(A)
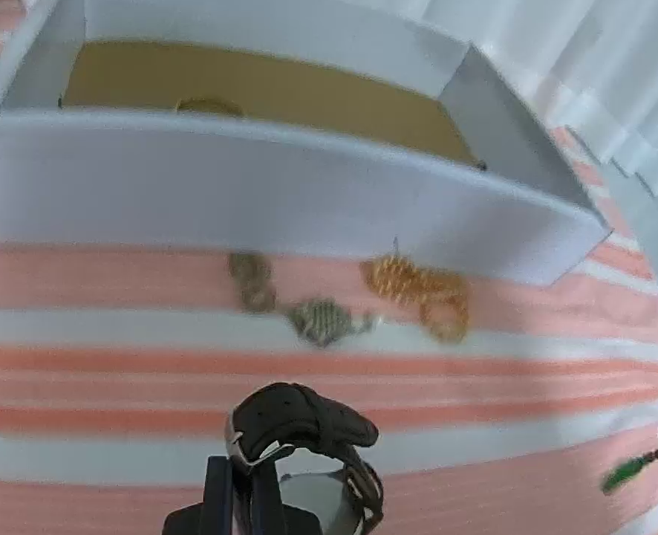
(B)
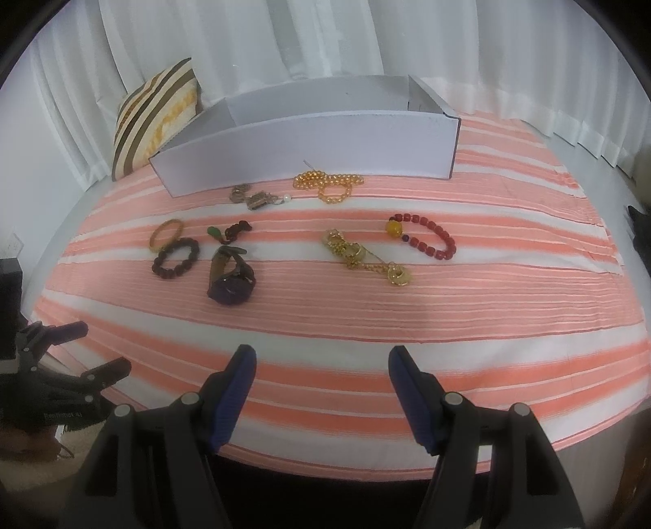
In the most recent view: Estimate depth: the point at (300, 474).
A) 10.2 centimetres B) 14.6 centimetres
B
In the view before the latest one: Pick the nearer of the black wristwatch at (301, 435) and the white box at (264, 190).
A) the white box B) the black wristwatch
B
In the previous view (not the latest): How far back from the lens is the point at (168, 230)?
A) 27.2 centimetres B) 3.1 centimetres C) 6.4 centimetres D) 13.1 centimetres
A
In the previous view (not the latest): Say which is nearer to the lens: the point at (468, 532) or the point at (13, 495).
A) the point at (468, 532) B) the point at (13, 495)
B
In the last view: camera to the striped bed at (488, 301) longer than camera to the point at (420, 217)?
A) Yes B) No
B
